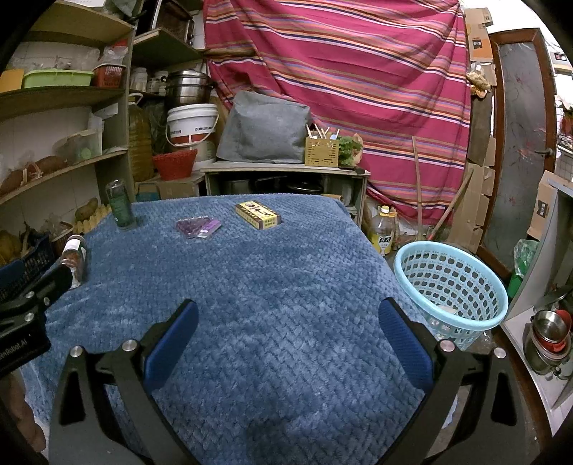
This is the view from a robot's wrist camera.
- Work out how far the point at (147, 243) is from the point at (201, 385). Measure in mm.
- 346 mm
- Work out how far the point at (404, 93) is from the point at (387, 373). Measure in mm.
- 1530 mm
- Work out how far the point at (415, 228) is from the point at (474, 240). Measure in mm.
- 575 mm
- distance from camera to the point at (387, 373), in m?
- 0.168 m.
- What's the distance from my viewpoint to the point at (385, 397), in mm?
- I'd estimate 145 mm.
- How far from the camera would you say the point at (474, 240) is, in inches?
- Estimated at 50.8 in.
